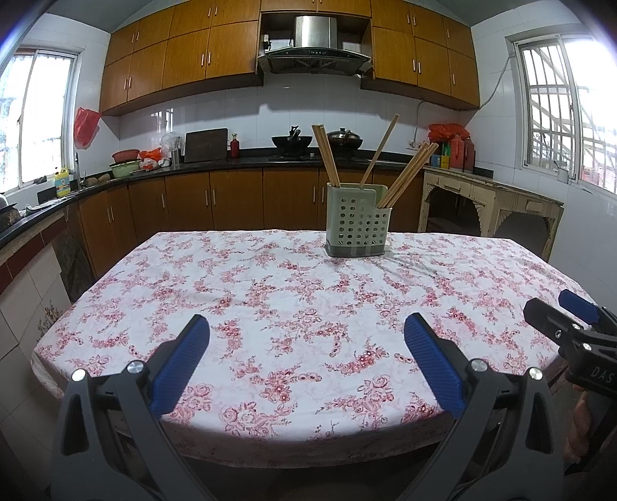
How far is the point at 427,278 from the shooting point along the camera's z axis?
0.410 meters

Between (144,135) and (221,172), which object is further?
(144,135)

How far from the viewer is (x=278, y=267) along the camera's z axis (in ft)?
1.446

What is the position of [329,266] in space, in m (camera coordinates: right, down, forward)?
(0.041, 0.027, 0.449)

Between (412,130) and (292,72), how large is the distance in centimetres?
126.1

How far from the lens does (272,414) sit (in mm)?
178

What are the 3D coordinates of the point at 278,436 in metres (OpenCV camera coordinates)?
(-0.025, 0.160, 0.158)

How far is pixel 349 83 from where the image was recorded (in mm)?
1740

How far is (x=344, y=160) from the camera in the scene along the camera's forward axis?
5.335ft

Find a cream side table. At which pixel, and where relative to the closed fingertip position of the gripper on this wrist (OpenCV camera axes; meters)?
(494, 204), offset (0.868, -0.253, 0.706)

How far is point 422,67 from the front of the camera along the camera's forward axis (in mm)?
1356

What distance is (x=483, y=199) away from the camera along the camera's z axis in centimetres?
90.8

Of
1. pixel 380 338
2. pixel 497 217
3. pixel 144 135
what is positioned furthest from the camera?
pixel 144 135

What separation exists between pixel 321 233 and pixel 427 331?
52.9 centimetres

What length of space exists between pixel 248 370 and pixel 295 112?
211.0 centimetres

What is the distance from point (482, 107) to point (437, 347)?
8.245 ft

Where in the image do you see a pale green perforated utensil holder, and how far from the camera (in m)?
(358, 226), 0.463 m

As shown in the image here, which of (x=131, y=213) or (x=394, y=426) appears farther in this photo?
(x=131, y=213)

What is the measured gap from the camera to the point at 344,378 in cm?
21.9
